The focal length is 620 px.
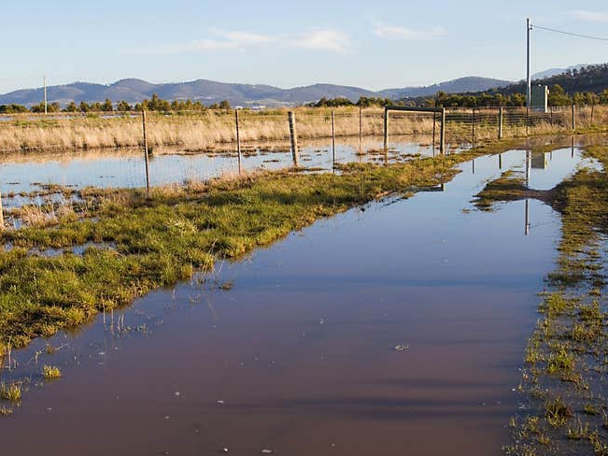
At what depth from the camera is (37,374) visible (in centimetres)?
561

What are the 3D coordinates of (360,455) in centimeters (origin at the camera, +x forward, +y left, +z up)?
(427, -38, -155)

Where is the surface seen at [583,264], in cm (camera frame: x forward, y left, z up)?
(902, -395, -52)

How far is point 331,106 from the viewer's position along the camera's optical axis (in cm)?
7039

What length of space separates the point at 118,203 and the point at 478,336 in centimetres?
999

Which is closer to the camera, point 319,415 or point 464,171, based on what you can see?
point 319,415

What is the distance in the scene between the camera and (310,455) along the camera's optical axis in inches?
169

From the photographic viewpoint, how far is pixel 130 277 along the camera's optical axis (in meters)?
8.45

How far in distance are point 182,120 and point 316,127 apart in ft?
32.6

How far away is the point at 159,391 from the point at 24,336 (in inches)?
79.6

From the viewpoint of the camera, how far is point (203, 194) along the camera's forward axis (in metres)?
15.7

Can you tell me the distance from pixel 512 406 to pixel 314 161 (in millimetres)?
20549

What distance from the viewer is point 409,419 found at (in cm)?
478

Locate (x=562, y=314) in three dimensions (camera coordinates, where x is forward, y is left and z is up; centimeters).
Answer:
(695, -282, -94)

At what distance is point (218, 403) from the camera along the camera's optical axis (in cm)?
511

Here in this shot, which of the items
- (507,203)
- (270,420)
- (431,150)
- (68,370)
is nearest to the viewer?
(270,420)

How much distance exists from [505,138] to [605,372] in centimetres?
3434

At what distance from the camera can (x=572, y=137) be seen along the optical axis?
129 feet

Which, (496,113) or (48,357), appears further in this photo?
(496,113)

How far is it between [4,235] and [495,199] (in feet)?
36.4

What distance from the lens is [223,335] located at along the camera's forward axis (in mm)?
6609

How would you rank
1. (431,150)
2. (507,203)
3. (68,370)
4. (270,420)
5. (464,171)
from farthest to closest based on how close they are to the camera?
(431,150), (464,171), (507,203), (68,370), (270,420)

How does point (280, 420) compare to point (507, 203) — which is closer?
point (280, 420)
